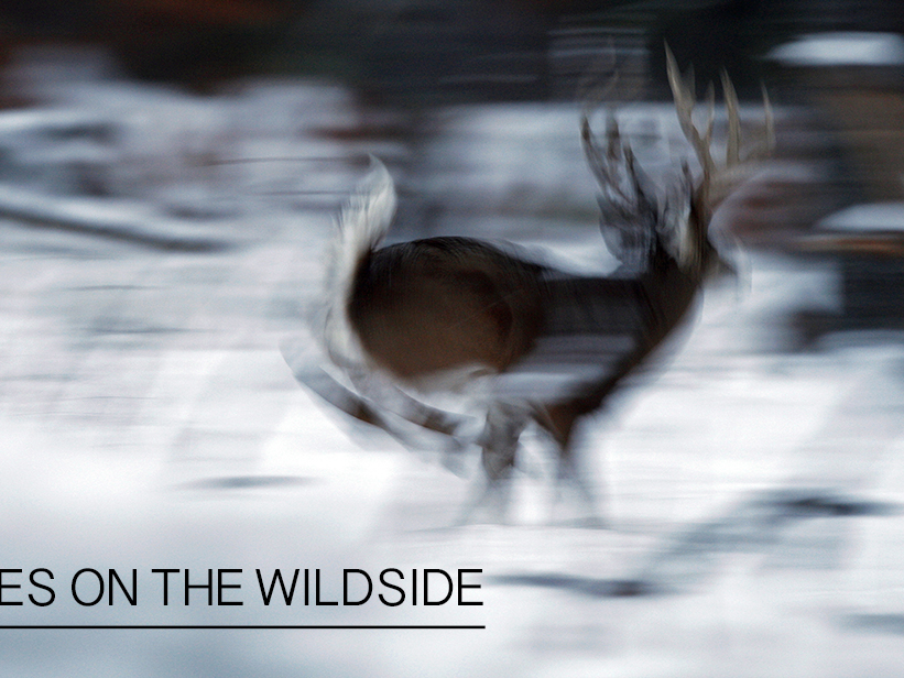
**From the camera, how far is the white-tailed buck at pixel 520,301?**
3.0 meters

